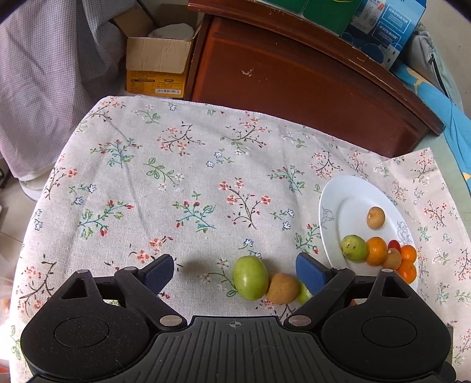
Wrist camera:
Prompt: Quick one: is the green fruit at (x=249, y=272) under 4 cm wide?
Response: yes

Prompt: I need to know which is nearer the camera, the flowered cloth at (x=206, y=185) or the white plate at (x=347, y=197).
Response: Closer: the flowered cloth

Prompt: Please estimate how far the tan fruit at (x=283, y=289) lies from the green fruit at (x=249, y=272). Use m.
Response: Around 0.03 m, point to point.

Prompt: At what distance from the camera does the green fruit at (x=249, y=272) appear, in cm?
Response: 16 cm.

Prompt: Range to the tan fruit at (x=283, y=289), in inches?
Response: The depth is 6 in.

